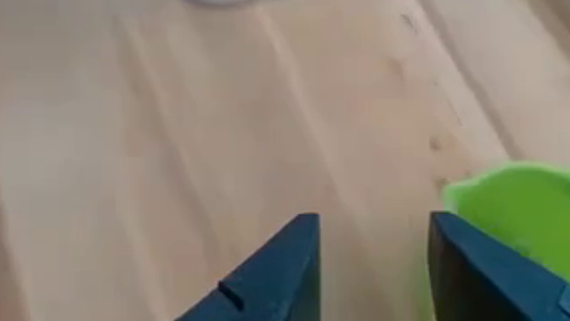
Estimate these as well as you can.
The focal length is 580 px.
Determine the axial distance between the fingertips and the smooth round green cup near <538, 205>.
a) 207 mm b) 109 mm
b
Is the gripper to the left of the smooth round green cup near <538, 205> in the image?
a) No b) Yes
b
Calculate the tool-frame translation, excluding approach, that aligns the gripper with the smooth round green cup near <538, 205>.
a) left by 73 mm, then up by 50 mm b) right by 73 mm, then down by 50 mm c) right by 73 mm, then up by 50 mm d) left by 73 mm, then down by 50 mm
b
